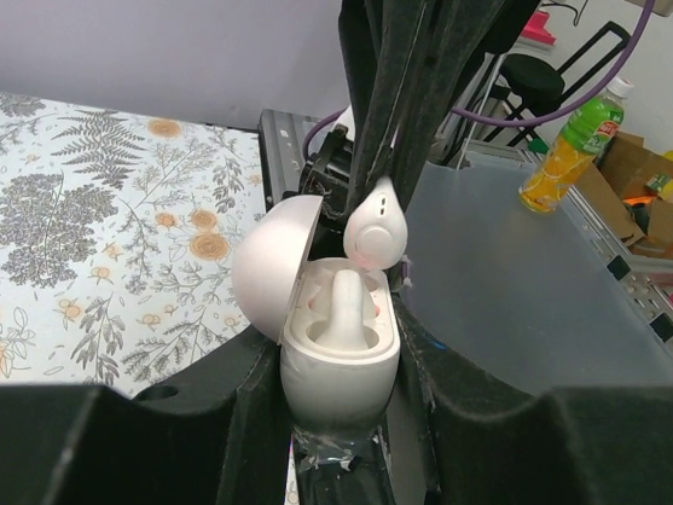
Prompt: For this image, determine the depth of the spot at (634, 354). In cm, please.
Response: I'd estimate 57.9 cm.

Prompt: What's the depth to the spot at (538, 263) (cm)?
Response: Its depth is about 65.4 cm.

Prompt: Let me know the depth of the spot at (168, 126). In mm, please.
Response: It's roughly 622 mm from the lens.

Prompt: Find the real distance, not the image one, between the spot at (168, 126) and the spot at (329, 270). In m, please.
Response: Just about 0.573 m.

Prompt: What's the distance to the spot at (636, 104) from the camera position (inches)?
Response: Its depth is about 86.6 in.

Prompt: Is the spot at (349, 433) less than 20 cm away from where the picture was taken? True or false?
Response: True

